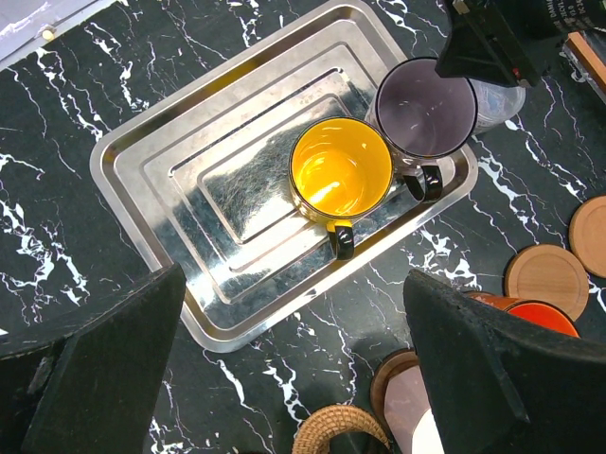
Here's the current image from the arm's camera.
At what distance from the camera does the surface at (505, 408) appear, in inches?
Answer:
Depth: 3.0 inches.
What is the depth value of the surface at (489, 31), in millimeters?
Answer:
Close to 227 millimeters.
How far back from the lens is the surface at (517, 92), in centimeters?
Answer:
It's 35.9 centimeters away.
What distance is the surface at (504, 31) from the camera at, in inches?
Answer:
Looks like 8.5 inches.
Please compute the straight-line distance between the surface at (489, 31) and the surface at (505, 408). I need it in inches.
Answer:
About 9.1 inches apart.
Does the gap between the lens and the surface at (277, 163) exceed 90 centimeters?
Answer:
No.
